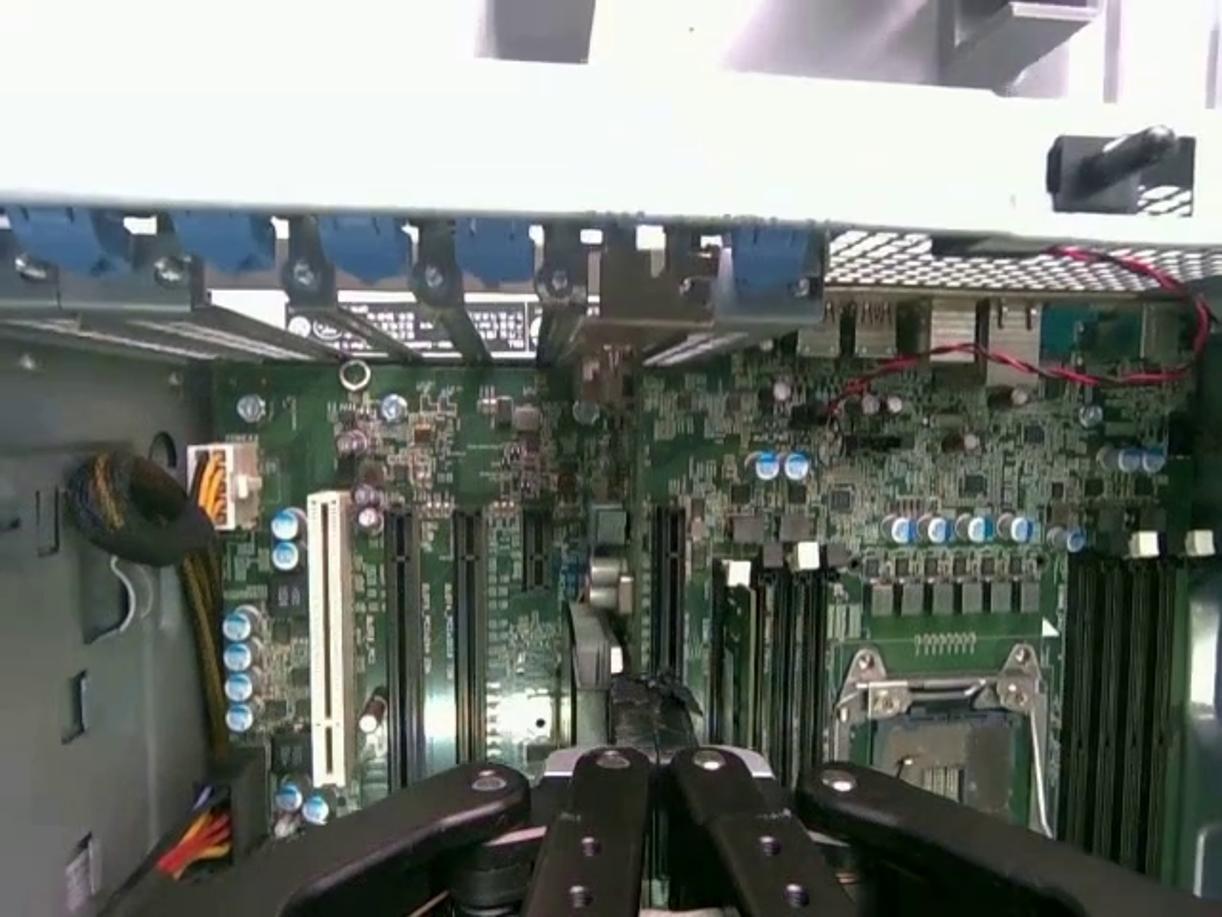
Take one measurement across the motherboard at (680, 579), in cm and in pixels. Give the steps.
Physical size ≈ 31.1 cm
Opposite edges: (226, 573), (1180, 587)
Apparent size = sqrt((1180 - 226)^2 + (587 - 573)^2) = 954 px
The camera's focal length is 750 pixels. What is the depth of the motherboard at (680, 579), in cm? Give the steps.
Depth = focal length * physical size / apparent size = 750 * 31.1 / 954 = 24.4 cm
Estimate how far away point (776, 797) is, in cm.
9.8
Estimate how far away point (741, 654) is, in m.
0.222
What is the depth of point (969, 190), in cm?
8.7
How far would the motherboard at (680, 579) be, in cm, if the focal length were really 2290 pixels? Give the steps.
Depth = focal length * physical size / apparent size = 2290 * 31.1 / 954 = 74.7 cm
